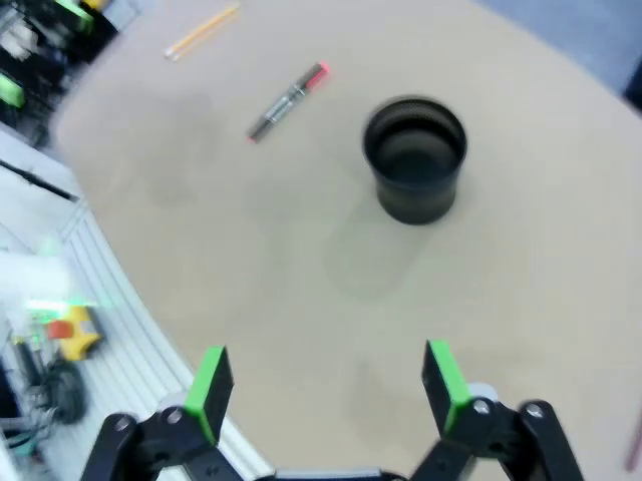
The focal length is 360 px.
<question>What's the range from the camera to the pen holder seen at [414, 156]? Tell me briefly.</question>
<answer>I'd estimate 31.5 cm.</answer>
<question>What's the depth to the surface at [112, 419]? Tell me briefly.</question>
<answer>Its depth is about 8.6 cm.</answer>
<question>How far is the surface at [112, 419] away from the pen holder seen at [414, 156]? Tell me briefly.</question>
<answer>About 30.3 cm, straight-line.</answer>
<question>Is the distance from the camera to the surface at [515, 81] greater than the distance to the surface at [584, 211]? Answer yes or no.</question>
<answer>yes</answer>
<question>please estimate depth for the surface at [516, 210]
Tell me briefly.</question>
<answer>About 33.1 cm.</answer>
<question>How far is the surface at [611, 170] away from the surface at [418, 307]? Tell me briefly.</question>
<answer>My estimate is 27.4 cm.</answer>
<question>For this image, determine the depth of the surface at [406, 460]. Tell me briefly.</question>
<answer>Roughly 30.8 cm from the viewpoint.</answer>
<question>Would you say the surface at [418, 307] lies more than 20 cm from where the camera is? Answer yes or no.</question>
<answer>yes</answer>
